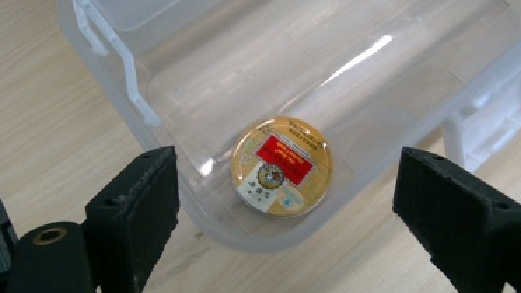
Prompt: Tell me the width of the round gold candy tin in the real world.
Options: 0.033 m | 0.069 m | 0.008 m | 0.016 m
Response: 0.069 m

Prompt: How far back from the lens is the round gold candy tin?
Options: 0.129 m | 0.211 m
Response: 0.211 m

